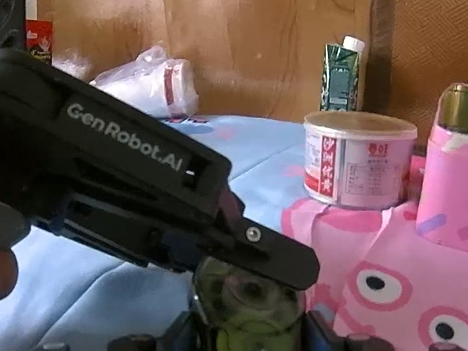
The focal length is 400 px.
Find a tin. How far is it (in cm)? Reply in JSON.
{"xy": [356, 153], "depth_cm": 24.8}
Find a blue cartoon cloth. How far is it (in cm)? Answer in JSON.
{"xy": [79, 297], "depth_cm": 18.3}
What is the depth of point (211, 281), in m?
0.125
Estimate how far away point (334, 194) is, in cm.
26.7
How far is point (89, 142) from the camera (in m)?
0.087
